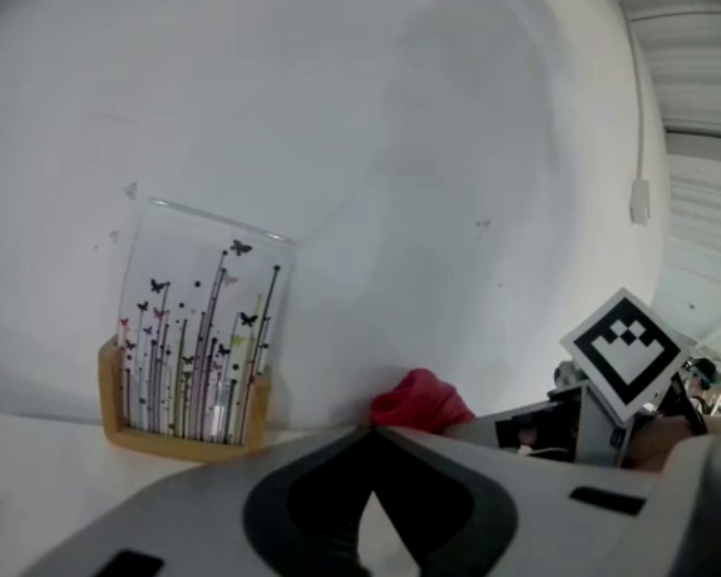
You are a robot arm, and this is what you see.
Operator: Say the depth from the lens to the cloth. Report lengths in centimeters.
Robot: Approx. 15.6 centimetres
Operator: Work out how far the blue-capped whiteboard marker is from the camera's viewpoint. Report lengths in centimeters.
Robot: No blue-capped whiteboard marker in view
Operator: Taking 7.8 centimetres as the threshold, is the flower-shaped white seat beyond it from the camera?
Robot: Not in this picture
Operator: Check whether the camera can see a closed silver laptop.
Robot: No
